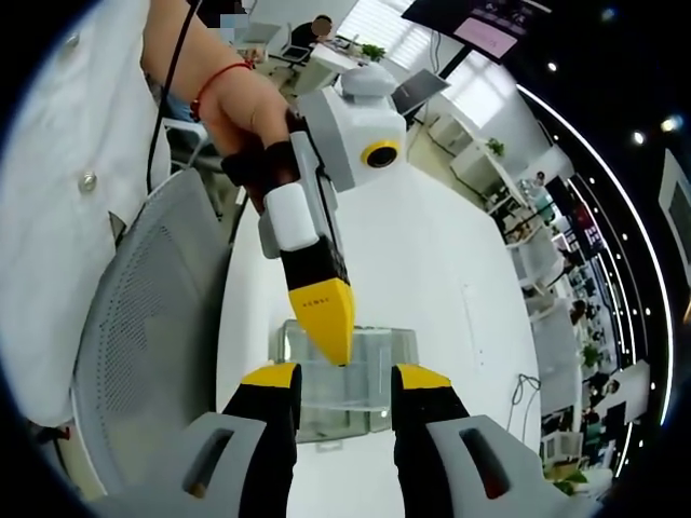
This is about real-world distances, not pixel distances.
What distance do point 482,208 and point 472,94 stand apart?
271.9 centimetres

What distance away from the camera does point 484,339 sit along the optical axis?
0.540 metres

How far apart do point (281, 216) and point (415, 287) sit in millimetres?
431

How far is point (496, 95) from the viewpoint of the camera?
3.160 meters

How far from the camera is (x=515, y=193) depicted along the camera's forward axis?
2748 millimetres

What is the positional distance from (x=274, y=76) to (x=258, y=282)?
11.290ft

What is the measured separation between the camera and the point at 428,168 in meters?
2.959

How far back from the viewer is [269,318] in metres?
0.308

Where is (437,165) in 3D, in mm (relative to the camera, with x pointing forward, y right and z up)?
(3291, 1507, 1614)

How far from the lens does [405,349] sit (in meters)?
0.365

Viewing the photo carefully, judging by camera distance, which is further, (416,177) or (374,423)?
(416,177)

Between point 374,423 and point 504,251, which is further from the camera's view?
point 504,251

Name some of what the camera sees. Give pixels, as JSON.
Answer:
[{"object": "grey mesh chair", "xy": [140, 324]}, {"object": "divider", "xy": [373, 363]}]

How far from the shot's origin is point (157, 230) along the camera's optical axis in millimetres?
166

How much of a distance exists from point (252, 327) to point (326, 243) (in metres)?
0.237

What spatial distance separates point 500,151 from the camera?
3211 mm

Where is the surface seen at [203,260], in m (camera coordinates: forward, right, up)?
(0.265, -0.192, 0.004)

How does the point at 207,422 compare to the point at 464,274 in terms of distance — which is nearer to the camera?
the point at 207,422
